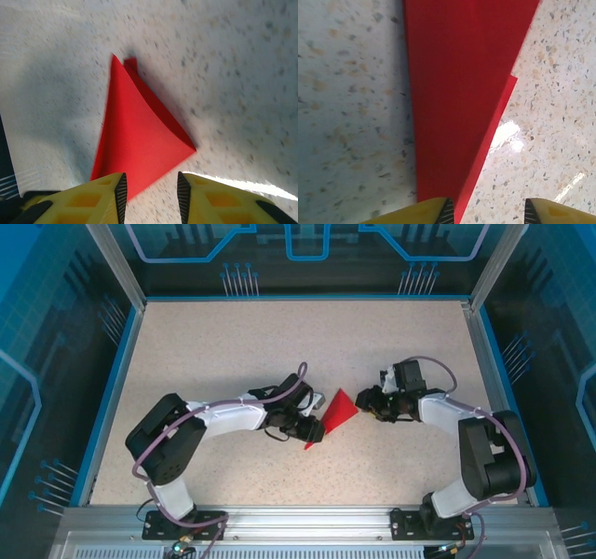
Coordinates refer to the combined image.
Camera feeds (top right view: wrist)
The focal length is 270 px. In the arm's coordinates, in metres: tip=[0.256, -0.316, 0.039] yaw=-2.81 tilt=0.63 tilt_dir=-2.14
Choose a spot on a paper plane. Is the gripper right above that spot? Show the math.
Paper plane: at (465, 49)
Spot straight below the gripper: (461, 188)
Gap right in the image ≈ 0.003 m
Gap up in the image ≈ 0.057 m
Image right, in the arm's axes = (cos(yaw), sin(yaw)) = (cos(-2.81), sin(-2.81)) = (-0.946, -0.326)
Image up, in the arm's axes = (-sin(yaw), cos(yaw)) = (0.326, -0.946)
Move = gap right × image right + gap up × image up = 0.003 × (-0.946, -0.326) + 0.057 × (0.326, -0.946) = (0.016, -0.055) m
Target = tip + move = (0.256, -0.316) + (0.016, -0.055) = (0.272, -0.371) m
Distance to move = √(0.016² + (-0.055)²) = 0.057 m
Lined up (within 0.02 m)? 0.057 ≥ 0.02, so no
